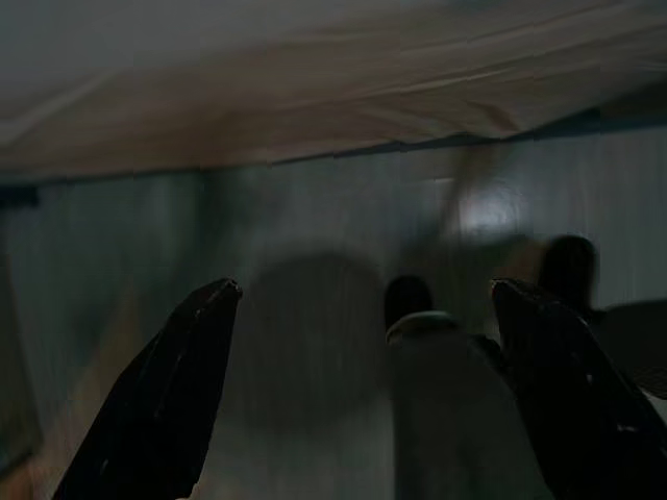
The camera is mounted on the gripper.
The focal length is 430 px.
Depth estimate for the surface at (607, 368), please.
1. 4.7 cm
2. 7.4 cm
2. 7.4 cm

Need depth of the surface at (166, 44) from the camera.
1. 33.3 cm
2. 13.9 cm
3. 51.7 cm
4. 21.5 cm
4. 21.5 cm

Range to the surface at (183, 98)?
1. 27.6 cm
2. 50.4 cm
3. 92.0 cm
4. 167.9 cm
1. 27.6 cm

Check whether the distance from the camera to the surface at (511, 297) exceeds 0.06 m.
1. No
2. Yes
2. Yes

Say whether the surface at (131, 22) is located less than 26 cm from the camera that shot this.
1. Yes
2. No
1. Yes

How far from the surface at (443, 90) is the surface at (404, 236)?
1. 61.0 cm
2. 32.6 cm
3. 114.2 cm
2. 32.6 cm

